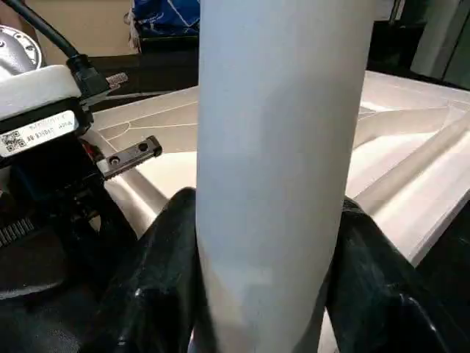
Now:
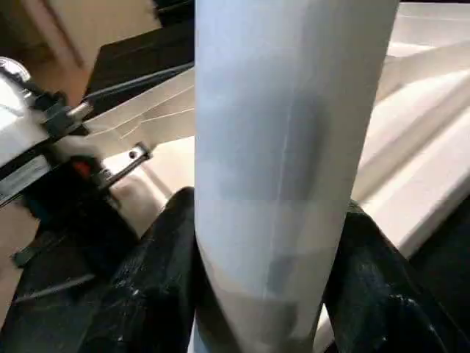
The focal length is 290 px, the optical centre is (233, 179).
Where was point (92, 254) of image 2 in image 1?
[69, 254]
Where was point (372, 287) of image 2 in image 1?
on the gripper
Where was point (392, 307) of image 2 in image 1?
on the gripper
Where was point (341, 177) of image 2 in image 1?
on the gripper
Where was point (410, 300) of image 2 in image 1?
on the gripper
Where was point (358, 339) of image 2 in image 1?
on the gripper
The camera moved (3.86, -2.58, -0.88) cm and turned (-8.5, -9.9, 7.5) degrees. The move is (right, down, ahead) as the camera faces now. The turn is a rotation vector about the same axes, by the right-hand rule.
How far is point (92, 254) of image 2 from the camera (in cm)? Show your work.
Match in image 1: (69, 254)
Lens distortion: small
Without the rotation = (69, 254) rotated by (8.5, 9.9, -7.5) degrees = (141, 221)
Shift in x = 141 - 92 = 49 px
Pixels from centre = 141 - 233 = -92 px
Depth = (focal length · move right - pixels from centre · move ahead) / shift = (290 · 3.86 - (-92) · (-0.88)) / 49 = (1119.4 - 80.96) / 49 = 1038.44 / 49 = 21.2 cm
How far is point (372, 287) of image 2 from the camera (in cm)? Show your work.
Match in image 1: it moves with the camera, so can't triangulate
Estimated depth ≈ 6.4 cm
